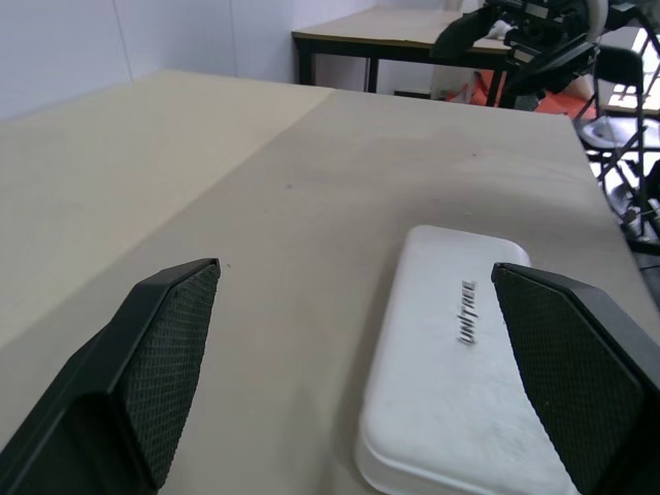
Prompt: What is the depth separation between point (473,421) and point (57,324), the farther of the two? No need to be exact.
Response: 0.06m

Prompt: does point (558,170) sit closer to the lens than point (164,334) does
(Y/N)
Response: N

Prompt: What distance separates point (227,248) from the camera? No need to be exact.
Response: 0.29m

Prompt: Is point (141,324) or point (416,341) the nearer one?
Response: point (141,324)

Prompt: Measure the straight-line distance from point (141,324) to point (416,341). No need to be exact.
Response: 0.16m

